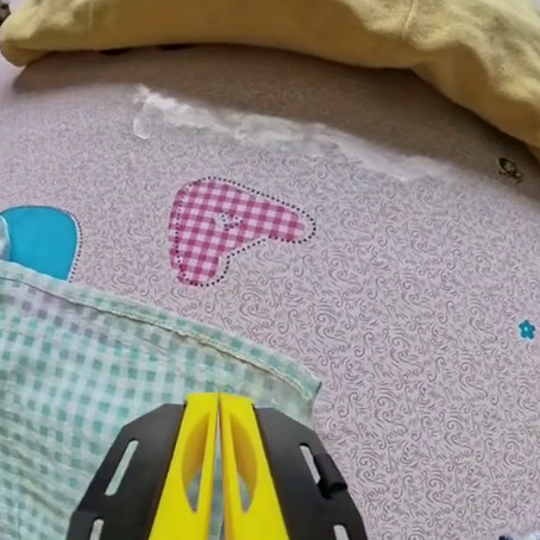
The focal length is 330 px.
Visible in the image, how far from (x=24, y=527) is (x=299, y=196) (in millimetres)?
329

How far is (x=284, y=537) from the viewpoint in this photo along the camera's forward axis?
2.15 inches

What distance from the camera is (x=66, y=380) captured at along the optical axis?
0.609ft

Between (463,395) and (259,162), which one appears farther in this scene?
(259,162)

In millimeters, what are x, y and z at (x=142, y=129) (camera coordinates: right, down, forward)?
(-108, -136, 290)

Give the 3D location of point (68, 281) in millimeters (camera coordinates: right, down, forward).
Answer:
(-160, 0, 240)

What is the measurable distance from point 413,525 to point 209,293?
0.211 m

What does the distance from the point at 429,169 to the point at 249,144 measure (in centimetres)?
14.1

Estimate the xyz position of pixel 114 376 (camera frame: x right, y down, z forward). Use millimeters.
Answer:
(-101, 64, 191)

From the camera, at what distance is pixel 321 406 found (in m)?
0.197

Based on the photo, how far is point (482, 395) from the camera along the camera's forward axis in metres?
0.195

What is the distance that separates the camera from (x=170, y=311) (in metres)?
0.225

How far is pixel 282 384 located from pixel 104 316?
13.3 centimetres

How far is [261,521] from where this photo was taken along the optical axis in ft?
0.190

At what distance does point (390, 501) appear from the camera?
0.172 m

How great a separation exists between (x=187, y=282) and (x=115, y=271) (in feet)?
0.195

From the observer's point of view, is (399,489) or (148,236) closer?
(399,489)

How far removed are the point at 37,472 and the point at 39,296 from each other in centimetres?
13.2

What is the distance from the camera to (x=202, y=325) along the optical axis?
214 millimetres

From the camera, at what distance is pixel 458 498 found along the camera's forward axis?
0.170 m
